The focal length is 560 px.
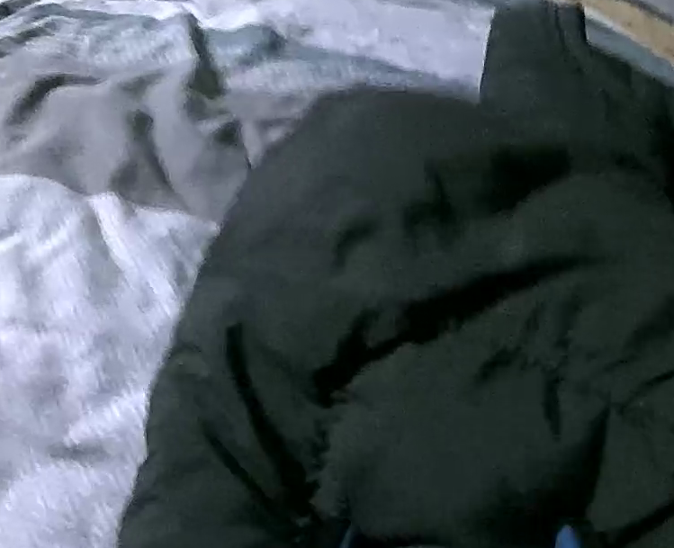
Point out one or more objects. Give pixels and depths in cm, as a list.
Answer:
- large black padded jacket (557, 321): 12.6 cm

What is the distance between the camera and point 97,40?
0.401 m

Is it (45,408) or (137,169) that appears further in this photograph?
(137,169)

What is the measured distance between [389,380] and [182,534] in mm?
58

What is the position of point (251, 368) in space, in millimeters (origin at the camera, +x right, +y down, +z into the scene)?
(-21, 22, 132)

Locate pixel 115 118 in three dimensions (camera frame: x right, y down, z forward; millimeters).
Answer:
(-139, -99, 315)

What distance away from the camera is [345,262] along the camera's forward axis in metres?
0.148

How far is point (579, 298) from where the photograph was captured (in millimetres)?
129

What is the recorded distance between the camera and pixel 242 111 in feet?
1.152

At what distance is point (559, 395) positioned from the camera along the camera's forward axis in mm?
116

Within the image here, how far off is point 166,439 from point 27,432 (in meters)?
0.086

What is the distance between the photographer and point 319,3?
0.553 meters

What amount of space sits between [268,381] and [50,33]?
1.405 ft

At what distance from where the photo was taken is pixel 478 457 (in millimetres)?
107

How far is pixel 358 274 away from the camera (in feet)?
0.468

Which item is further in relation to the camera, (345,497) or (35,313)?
(35,313)

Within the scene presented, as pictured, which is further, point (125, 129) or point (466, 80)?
point (466, 80)

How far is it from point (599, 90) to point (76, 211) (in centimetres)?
33.3
